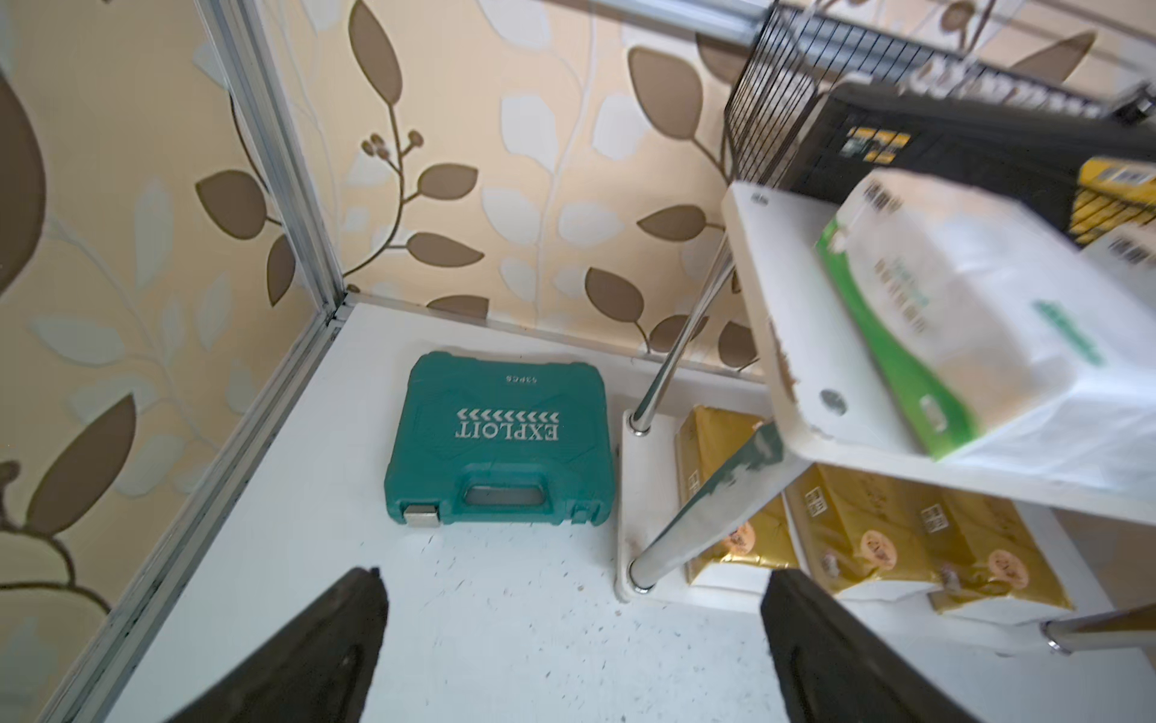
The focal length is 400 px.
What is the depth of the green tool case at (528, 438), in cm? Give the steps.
Real span ≈ 23.7 cm
Endpoints: (396, 437), (608, 439)
Span in the image = √((608 - 396)² + (439 - 437)²) = 212 px
Depth = focal length · real span / span in the image = 400 · 23.7 / 212 = 44.7 cm
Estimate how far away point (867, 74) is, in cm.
36.0
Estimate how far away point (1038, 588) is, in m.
0.37
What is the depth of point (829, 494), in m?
0.41
